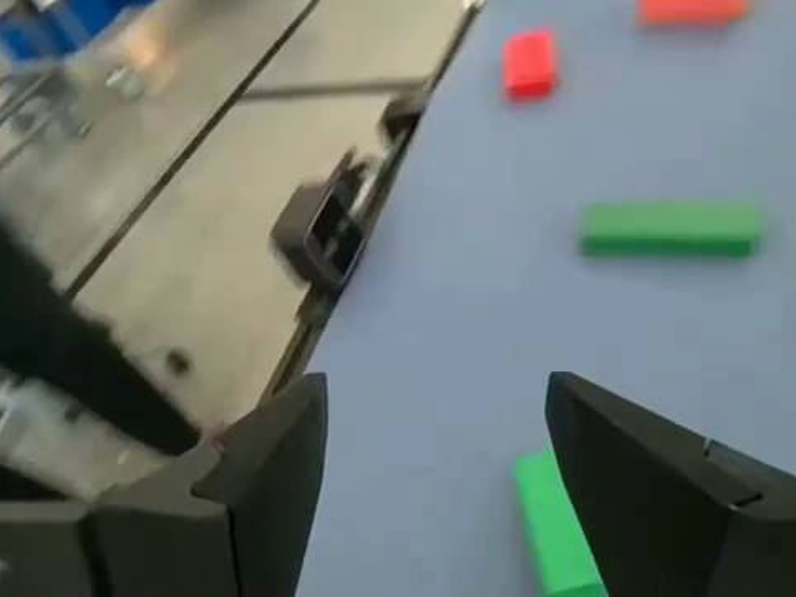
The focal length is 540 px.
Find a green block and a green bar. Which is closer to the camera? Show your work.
Green block: pixel (554, 531), depth ≈ 18.7 cm
Green bar: pixel (669, 231), depth ≈ 25.2 cm
Comparison: 18.7 < 25.2
Closer to the camera: green block
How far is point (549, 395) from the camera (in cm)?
10.6
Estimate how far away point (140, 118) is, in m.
2.544
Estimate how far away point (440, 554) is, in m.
0.209
